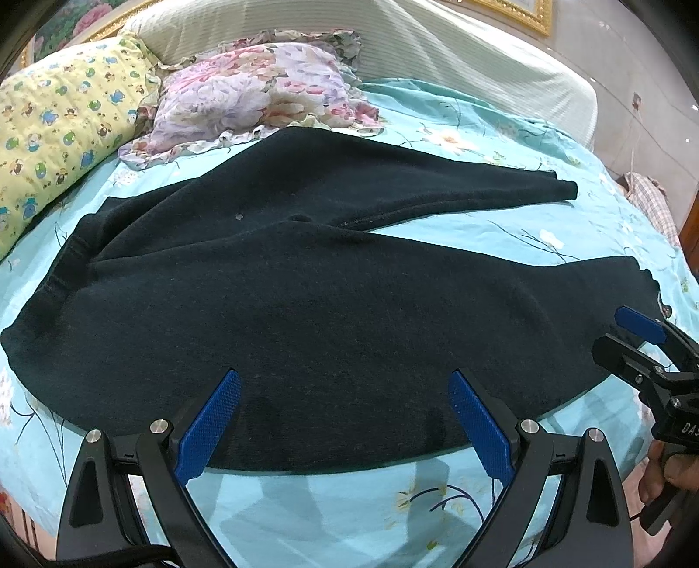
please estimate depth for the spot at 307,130 Around 0.247 m.
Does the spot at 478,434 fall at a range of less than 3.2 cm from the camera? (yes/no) No.
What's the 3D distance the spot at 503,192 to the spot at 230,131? Around 0.416 m.
